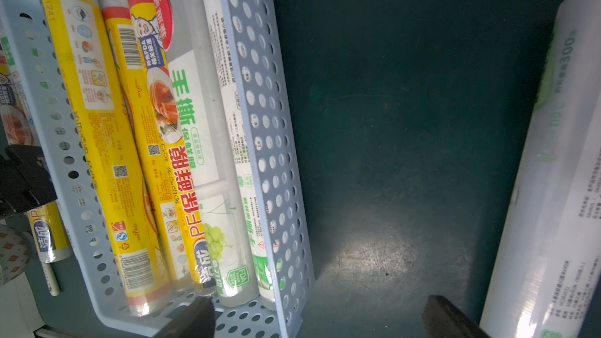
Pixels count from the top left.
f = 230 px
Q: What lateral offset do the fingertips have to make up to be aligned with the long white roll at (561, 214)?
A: 14.4 cm to the right
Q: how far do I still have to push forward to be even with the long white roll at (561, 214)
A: 5.2 cm
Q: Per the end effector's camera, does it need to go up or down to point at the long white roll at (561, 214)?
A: up
